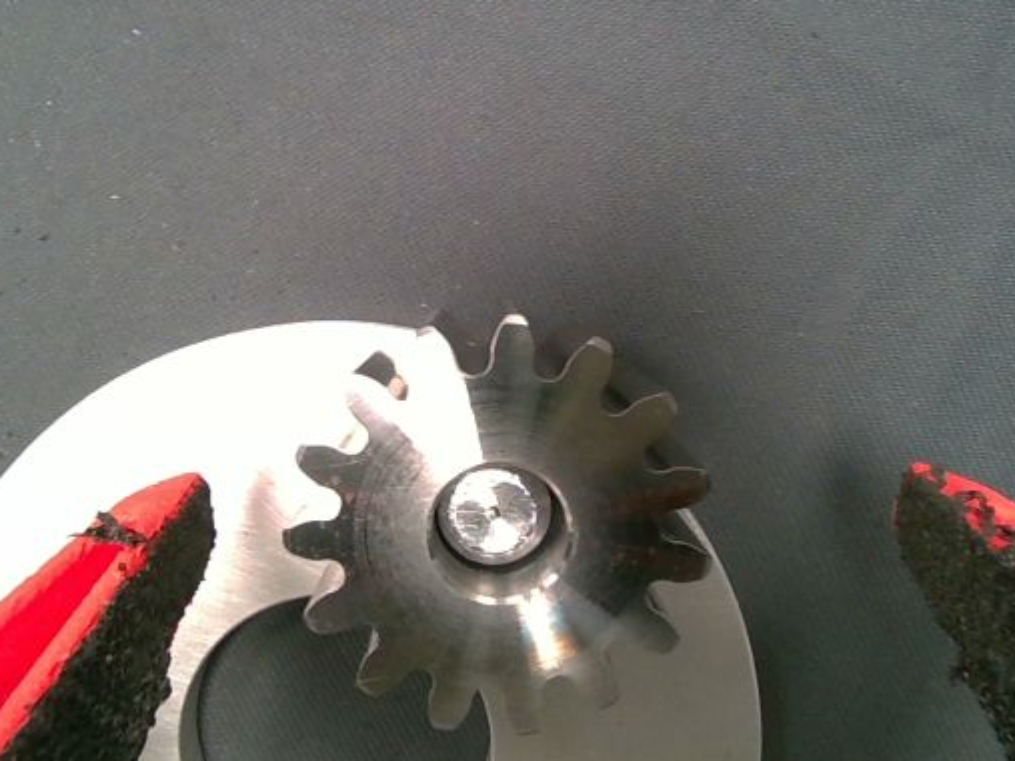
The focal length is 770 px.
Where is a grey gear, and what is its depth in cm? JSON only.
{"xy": [501, 525], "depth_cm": 9.2}
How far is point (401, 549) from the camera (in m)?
0.089
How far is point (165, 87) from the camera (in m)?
0.124
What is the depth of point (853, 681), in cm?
12.9
